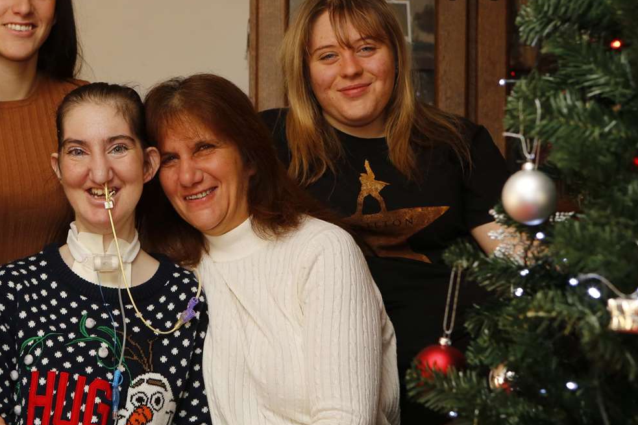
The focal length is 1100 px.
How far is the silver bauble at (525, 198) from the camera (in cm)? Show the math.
Endpoints: (507, 178), (551, 214)
Actual span: about 6.0 cm
Apparent span = sqrt((551 - 507)^2 + (214 - 178)^2) = 57 px
Depth = focal length * actual span / apparent span = 1100 * 6.0 / 57 = 115.8 cm
